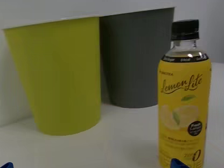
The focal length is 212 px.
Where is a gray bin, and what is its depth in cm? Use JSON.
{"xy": [137, 59], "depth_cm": 48.4}
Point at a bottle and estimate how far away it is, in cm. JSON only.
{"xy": [183, 105], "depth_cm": 25.4}
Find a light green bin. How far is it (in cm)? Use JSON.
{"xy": [61, 76], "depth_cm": 39.6}
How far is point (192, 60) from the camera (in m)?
0.24
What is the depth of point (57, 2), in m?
0.53
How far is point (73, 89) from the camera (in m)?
0.41
